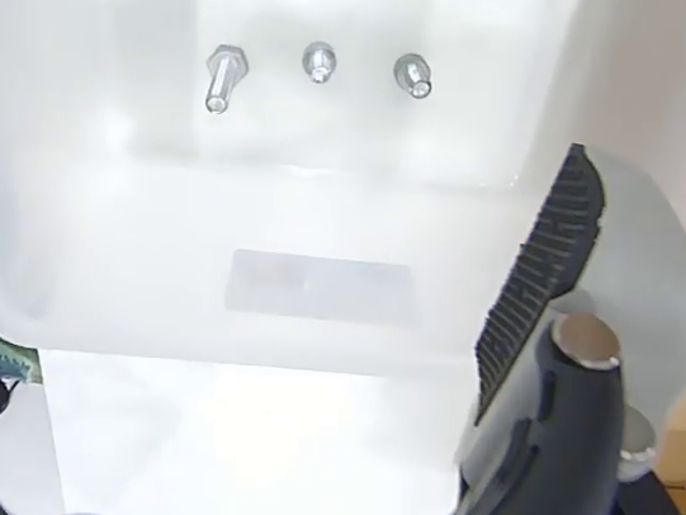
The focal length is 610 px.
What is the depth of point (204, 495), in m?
0.361
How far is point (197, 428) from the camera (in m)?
0.334
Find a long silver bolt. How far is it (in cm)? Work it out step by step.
Location: (226, 65)
Endpoints: (226, 110), (228, 46)
Span in pixels = √((228 − 226)² + (110 − 46)²) = 64 px
Real span ≈ 2.4 cm
Distance from the camera = focal length × real span / span in pixels = 610 × 2.4 / 64 = 22.9 cm
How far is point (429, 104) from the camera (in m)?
0.234
